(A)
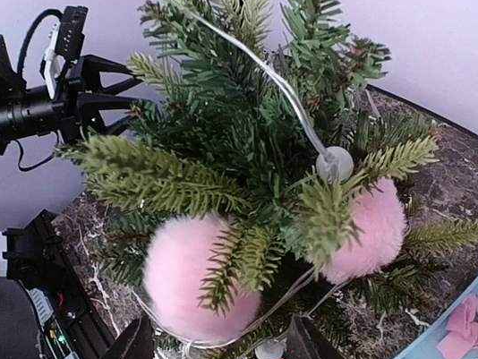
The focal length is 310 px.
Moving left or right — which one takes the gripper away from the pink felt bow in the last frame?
left

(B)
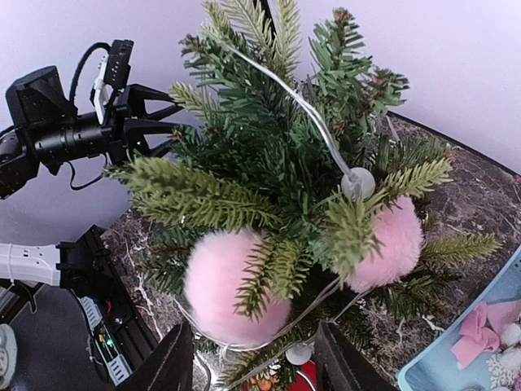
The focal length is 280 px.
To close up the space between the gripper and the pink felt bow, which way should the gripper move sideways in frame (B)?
right

